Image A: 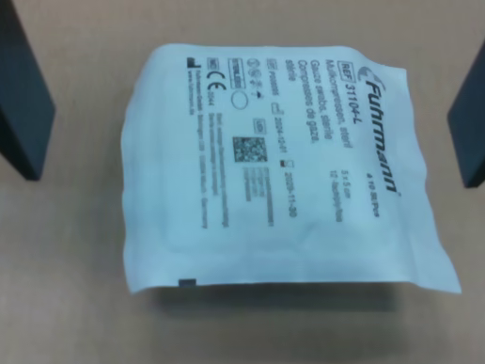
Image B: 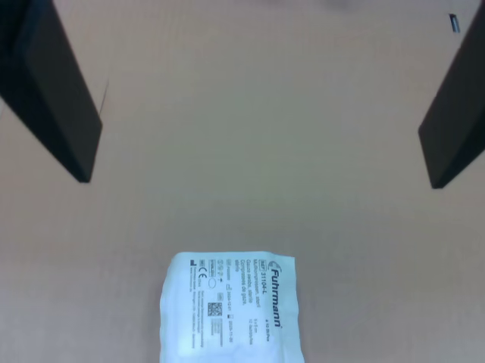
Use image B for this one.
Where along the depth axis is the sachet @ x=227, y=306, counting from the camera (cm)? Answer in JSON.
{"value_cm": 27.4}
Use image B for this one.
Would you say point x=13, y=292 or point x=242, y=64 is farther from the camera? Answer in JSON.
{"value": "point x=242, y=64"}
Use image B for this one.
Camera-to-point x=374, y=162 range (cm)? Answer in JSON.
{"value_cm": 37.8}
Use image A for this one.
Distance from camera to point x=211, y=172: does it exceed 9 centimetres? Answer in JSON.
{"value": true}
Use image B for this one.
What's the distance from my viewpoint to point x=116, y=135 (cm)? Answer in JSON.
{"value_cm": 36.2}
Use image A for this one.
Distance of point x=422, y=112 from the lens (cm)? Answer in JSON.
{"value_cm": 19.9}
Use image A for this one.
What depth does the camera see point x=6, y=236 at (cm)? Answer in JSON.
{"value_cm": 15.6}
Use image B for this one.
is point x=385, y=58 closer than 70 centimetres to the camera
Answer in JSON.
{"value": true}
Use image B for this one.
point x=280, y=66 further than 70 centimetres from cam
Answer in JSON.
{"value": false}
